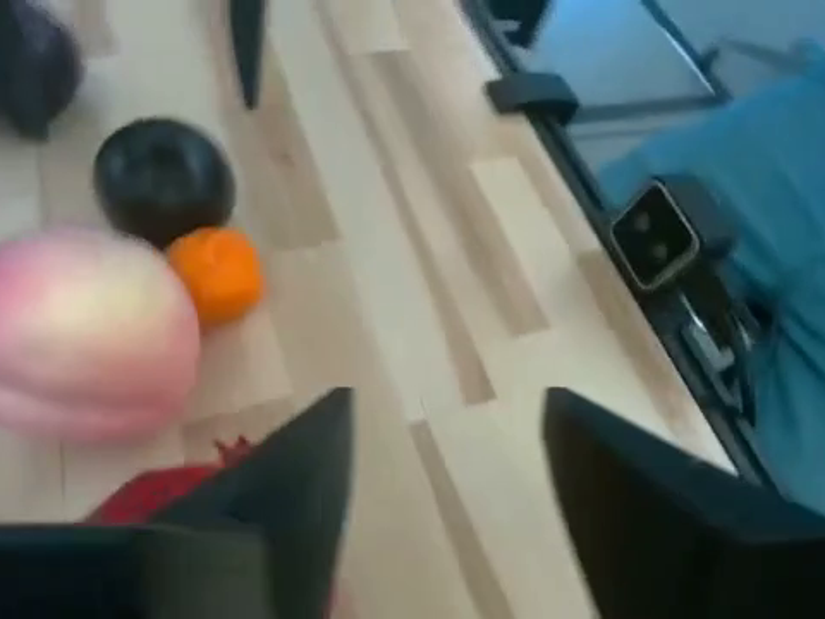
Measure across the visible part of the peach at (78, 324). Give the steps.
Actual size ~ 7.0 cm
Opposite edges: (59, 436), (94, 231)
Apparent size = sqrt((94 - 59)**2 + (436 - 231)**2) = 208 px
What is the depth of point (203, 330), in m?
0.243
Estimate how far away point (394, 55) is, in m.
0.359
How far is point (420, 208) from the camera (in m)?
0.300
